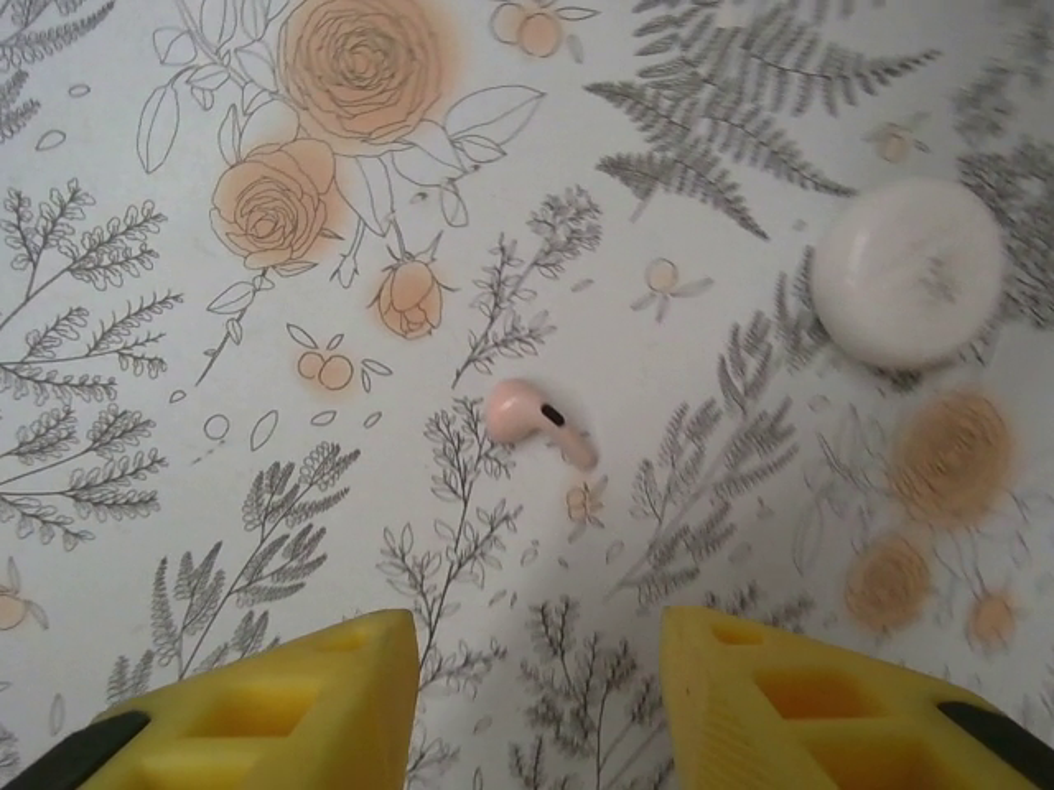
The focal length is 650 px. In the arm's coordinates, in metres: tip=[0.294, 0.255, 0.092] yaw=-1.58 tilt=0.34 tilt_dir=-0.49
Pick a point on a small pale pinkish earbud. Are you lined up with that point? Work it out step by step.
Small pale pinkish earbud: at (517, 410)
Spot straight below the gripper: (486, 489)
Offset right in the picture ≈ 0.009 m
Offset up in the picture ≈ 0.021 m
Picture right, in the arm's axes = (cos(yaw), sin(yaw)) = (cos(-1.58), sin(-1.58)) = (-0.009, -1.000)
Picture up, in the arm's axes = (-sin(yaw), cos(yaw)) = (1.000, -0.009)
Move = offset right × picture right + offset up × picture up = 0.009 × (-0.009, -1.000) + 0.021 × (1.000, -0.009) = (0.021, -0.009) m
Target = tip + move = (0.294, 0.255) + (0.021, -0.009) = (0.315, 0.246) m
Length of the move = √(0.021² + (-0.009)²) = 0.023 m
Lined up (within 0.02 m)? 0.023 ≥ 0.02, so no
